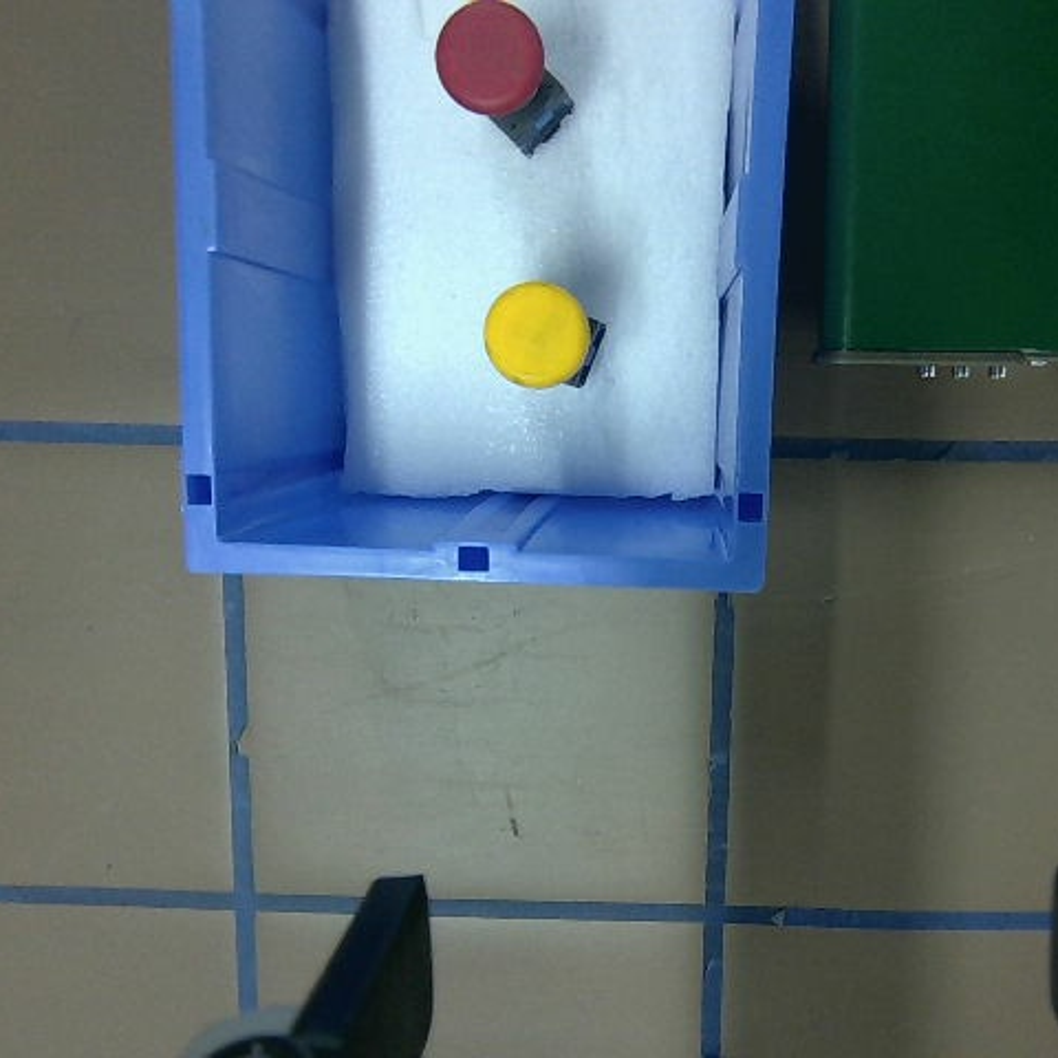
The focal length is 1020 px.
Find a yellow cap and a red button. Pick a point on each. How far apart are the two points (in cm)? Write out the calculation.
Yellow cap: at (538, 325), depth ≈ 37.0 cm
Red button: at (488, 42), depth ≈ 35.7 cm
Offset across the image ≈ 9.7 cm
Depth offset = 37.0 - 35.7 = 1.3 cm
Straight-line distance = sqrt(offset across the image^2 + depth offset^2) = sqrt(9.7^2 + 1.3^2) = 9.8 cm
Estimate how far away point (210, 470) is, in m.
0.351
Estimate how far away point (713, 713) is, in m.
0.505
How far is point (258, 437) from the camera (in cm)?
38.3
